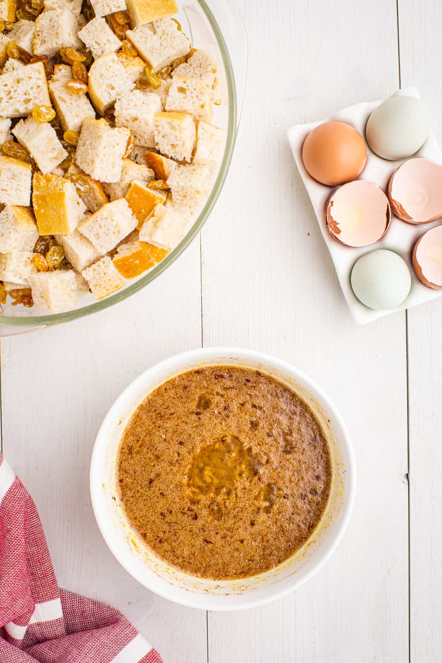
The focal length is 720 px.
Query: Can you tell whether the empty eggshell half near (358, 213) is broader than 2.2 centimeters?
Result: Yes
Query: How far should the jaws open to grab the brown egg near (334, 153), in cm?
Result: 4.3 centimeters
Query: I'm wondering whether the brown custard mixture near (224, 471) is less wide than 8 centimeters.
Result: No
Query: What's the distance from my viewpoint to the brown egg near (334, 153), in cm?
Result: 48.1 centimeters
